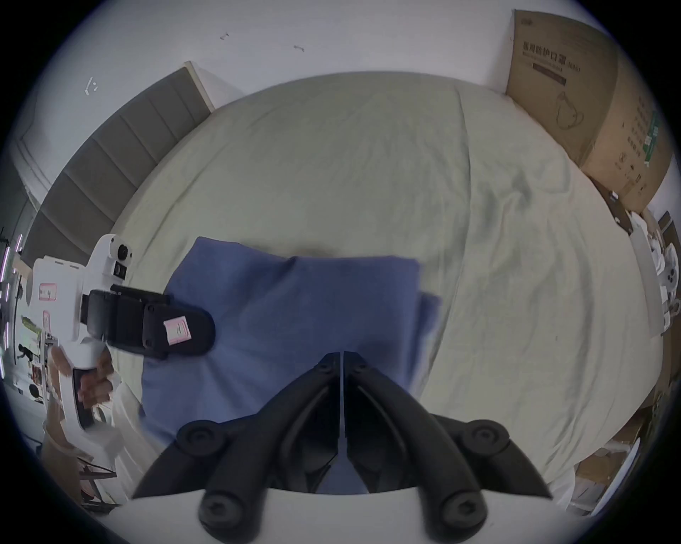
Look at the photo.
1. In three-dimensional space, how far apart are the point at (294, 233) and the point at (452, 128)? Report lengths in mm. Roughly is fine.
They're about 345 millimeters apart.
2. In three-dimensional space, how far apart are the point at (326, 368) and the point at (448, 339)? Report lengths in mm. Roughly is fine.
They're about 110 millimeters apart.
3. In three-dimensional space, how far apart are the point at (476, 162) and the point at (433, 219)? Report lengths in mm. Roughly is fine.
They're about 151 millimeters apart.
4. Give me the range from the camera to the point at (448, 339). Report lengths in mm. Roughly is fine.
I'd say 143 millimeters.
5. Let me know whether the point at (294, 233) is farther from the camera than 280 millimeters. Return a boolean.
false
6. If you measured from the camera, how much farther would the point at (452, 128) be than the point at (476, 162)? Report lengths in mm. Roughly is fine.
Looks like 47 millimeters.
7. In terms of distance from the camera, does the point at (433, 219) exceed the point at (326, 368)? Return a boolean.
true
